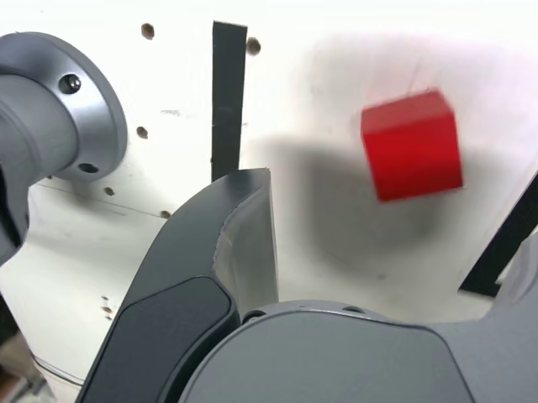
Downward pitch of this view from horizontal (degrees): 54°
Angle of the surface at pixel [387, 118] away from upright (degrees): 0°
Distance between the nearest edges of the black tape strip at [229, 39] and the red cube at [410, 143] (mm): 70 mm
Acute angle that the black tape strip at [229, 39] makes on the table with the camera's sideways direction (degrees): 84°
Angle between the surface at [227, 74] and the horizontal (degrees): 0°
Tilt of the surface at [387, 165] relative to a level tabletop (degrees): 0°
